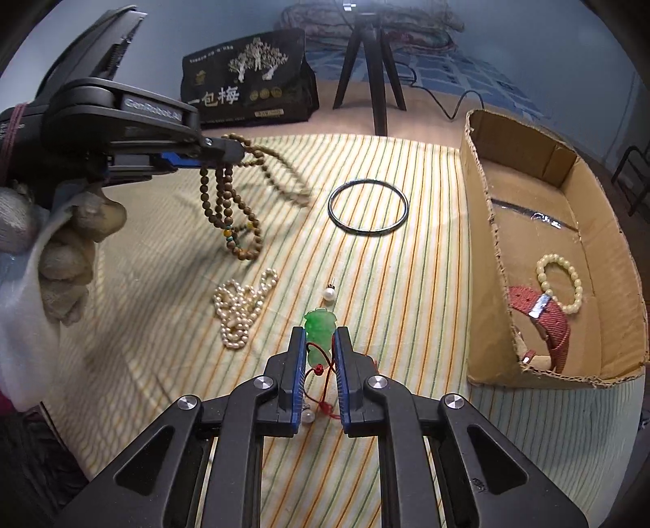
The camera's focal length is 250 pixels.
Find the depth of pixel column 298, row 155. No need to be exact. Estimated at 26 centimetres.
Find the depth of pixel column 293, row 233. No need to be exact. Estimated at 20 centimetres.
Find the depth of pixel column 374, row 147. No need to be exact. Estimated at 26 centimetres.
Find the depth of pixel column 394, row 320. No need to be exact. Estimated at 16 centimetres.
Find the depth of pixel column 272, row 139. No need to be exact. Estimated at 29 centimetres.
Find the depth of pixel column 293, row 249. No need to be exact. Estimated at 20 centimetres.
